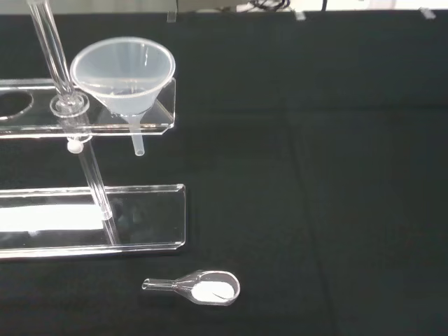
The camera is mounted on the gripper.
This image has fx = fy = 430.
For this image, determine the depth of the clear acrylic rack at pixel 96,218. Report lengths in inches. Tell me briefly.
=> The camera is 21.1in from the clear acrylic rack at pixel 96,218.
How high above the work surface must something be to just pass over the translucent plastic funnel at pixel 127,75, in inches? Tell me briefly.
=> It reaches 9.0in.
